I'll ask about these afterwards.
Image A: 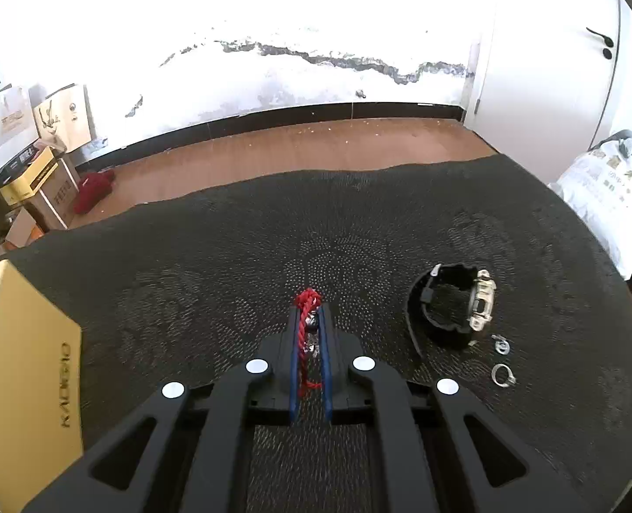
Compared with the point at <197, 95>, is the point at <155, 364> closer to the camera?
Yes.
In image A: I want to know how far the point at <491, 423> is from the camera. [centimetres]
It's roughly 5.0 cm from the lens.
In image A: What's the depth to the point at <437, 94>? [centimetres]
The depth is 134.1 cm.
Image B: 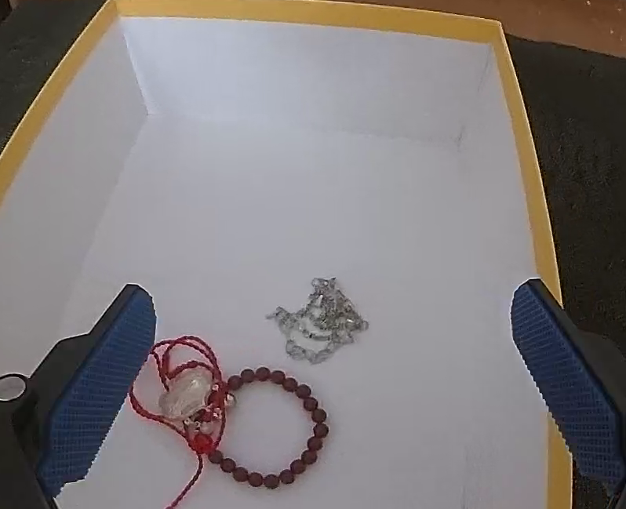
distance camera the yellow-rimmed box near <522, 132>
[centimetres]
Close to 20.2 cm.
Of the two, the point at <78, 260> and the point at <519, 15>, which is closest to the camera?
It looks like the point at <78, 260> is nearer.
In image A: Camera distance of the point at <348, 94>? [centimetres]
It's 127.3 cm away.
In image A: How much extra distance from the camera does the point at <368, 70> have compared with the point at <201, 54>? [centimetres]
Approximately 26.8 cm.
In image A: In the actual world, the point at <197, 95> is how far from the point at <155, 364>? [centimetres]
That's roughly 134.6 cm.
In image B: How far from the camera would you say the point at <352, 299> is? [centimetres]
27.4 cm.
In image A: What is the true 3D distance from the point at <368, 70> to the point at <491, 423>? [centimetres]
Roughly 155.6 cm in a straight line.
